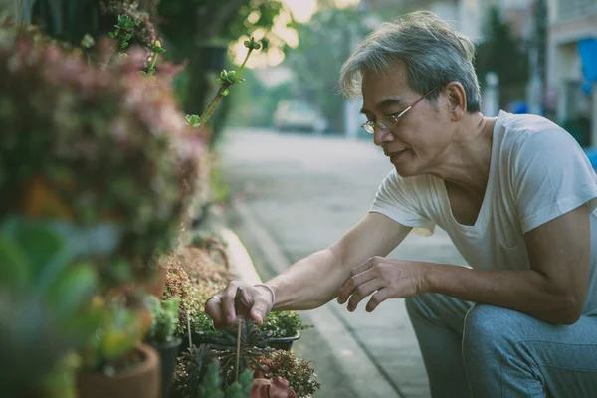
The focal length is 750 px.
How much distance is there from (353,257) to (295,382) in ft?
2.03

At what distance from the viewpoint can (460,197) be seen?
2.87 m

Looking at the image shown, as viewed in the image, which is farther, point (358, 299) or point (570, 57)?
point (570, 57)

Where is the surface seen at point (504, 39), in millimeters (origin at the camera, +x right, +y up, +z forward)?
(7186, 5558, 26141)

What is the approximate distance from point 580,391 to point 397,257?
4870mm

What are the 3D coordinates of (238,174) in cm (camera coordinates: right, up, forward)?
(-135, 55, 1689)

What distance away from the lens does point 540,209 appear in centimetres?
234

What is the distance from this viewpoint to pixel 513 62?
1033 inches

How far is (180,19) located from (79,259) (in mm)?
9967

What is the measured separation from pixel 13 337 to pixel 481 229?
6.47 ft

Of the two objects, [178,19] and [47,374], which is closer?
[47,374]

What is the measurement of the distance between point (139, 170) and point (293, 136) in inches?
1404

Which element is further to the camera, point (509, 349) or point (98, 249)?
point (509, 349)

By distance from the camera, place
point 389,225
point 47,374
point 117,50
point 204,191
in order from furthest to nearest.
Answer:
1. point 389,225
2. point 117,50
3. point 204,191
4. point 47,374

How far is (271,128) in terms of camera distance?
5219cm

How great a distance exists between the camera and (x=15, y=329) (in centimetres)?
102

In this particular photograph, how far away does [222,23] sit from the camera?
10.7 metres

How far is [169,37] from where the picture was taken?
35.9 feet

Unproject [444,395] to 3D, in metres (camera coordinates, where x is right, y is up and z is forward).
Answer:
(0.60, -0.81, 3.08)

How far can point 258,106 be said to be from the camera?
52.9 metres

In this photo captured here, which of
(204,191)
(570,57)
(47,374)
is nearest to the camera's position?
(47,374)

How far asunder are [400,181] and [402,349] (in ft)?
6.01

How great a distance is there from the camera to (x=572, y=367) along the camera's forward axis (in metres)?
2.48
